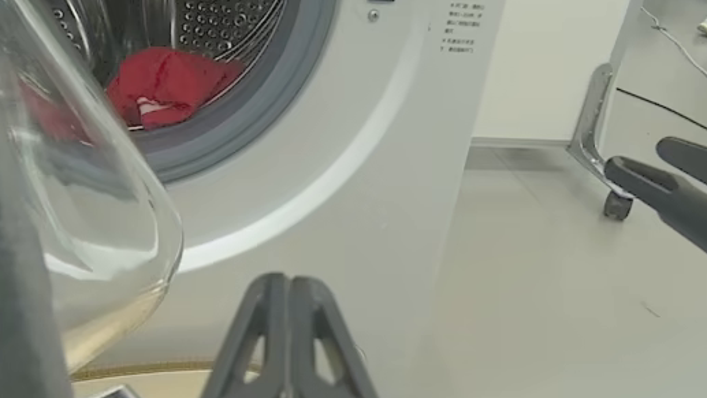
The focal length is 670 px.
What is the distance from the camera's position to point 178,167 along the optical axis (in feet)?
1.66

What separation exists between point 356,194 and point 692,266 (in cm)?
80.2

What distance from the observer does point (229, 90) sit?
541 millimetres

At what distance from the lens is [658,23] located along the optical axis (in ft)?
8.37

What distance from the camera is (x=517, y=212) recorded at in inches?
47.08

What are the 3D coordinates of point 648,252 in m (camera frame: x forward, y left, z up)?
(1.145, -0.490, -0.092)

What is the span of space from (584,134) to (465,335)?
23.53 inches

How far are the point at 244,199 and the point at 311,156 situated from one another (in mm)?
64

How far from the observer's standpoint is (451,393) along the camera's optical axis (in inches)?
31.05

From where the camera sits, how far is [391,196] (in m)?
0.56

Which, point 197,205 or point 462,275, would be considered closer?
point 197,205

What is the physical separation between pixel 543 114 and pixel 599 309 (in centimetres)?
42.6

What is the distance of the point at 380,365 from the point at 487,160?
75.9 cm

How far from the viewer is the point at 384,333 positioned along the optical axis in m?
0.65

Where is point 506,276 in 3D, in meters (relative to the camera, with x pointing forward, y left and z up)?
(1.015, -0.227, -0.120)

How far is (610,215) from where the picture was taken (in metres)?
1.24

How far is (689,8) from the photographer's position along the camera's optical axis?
9.285 feet

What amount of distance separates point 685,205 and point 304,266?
1.131 ft

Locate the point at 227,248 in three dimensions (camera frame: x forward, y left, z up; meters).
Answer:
(0.544, 0.104, -0.042)
